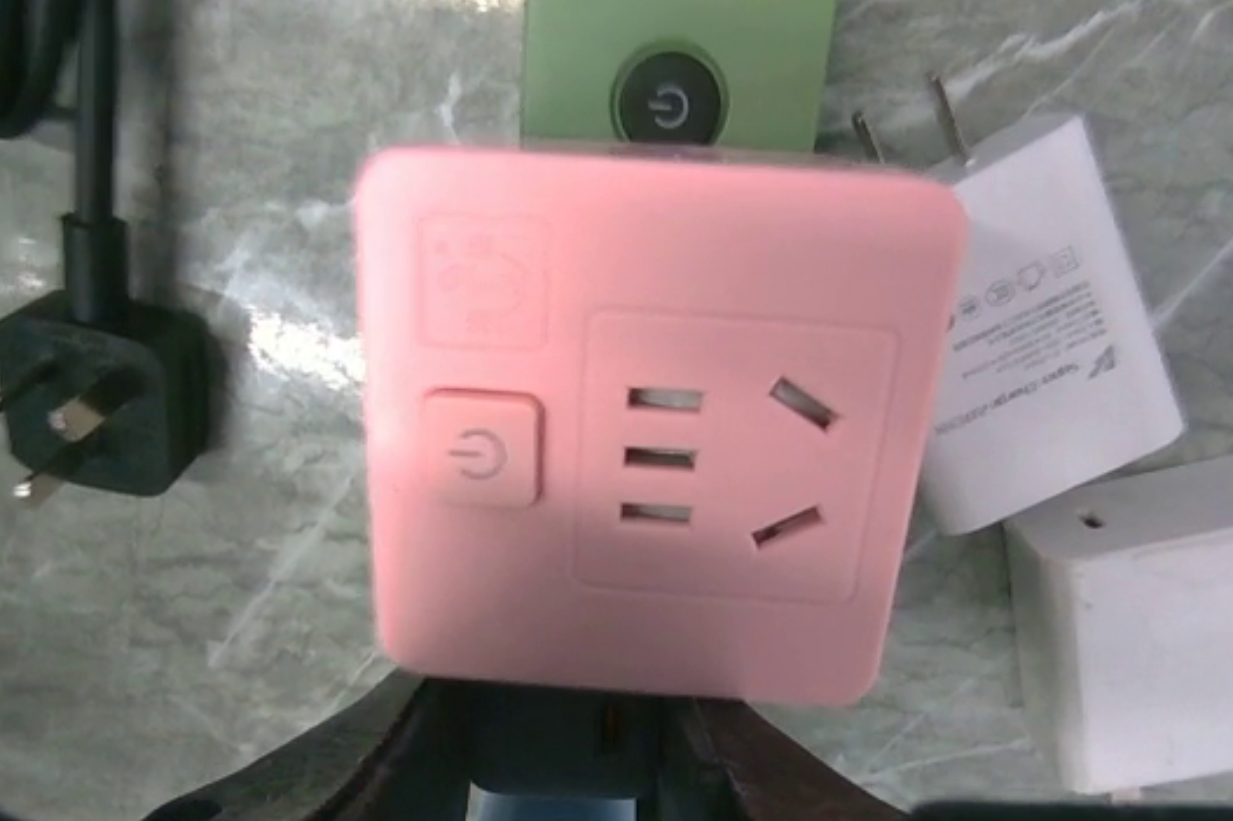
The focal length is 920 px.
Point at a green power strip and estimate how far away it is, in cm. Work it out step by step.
Position in the image: (656, 59)
Endpoints: (525, 64), (824, 64)
Span in the image = 824 - 525 = 299 px
Real span: about 4.4 cm
Distance from the camera = focal length * real span / span in the image = 920 * 4.4 / 299 = 13.5 cm
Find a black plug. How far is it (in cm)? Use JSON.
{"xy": [99, 398], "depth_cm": 16.6}
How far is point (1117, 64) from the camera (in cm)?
15.6
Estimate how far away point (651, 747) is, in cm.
13.6
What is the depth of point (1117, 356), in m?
0.152
